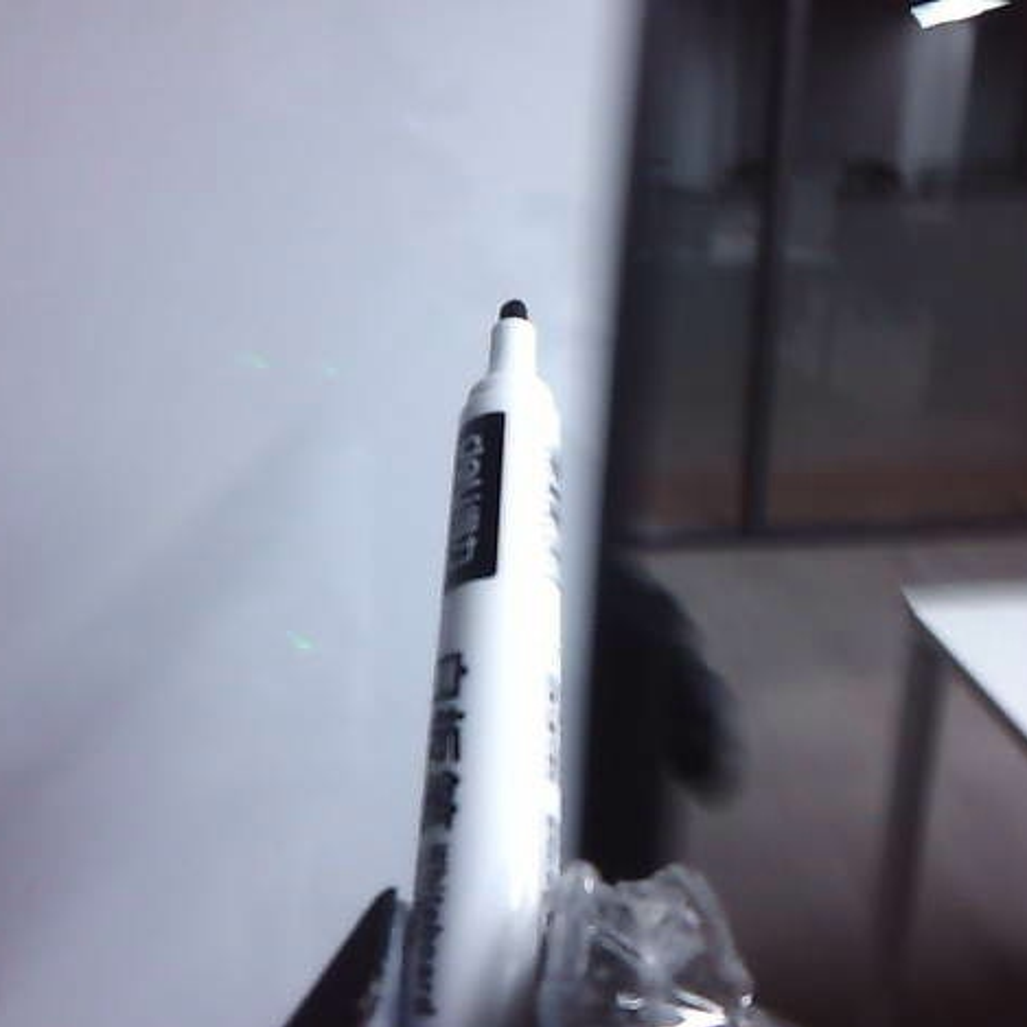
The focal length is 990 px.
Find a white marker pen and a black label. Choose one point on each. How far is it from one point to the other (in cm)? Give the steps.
White marker pen: at (491, 804), depth ≈ 9.6 cm
Black label: at (471, 546), depth ≈ 11.7 cm
Offset in the image plane ≈ 2.5 cm
Depth offset = 11.7 − 9.6 = 2.1 cm
Straight-line distance = √(offset in the image plane² + depth offset²) = √(2.5² + 2.1²) = 3.3 cm
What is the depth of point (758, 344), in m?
2.874
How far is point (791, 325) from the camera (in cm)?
286.3
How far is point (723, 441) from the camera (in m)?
2.971
